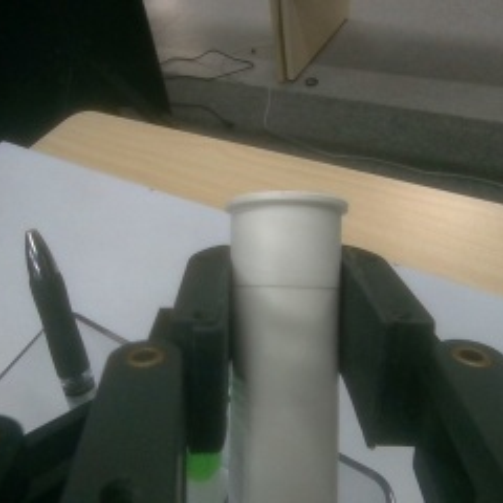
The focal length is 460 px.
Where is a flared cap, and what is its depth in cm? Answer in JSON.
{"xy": [286, 248], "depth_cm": 7.5}
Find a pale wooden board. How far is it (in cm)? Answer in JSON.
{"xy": [470, 221], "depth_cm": 32.7}
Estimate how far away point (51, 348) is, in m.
0.164
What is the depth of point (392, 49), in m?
1.743
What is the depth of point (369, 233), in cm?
33.3
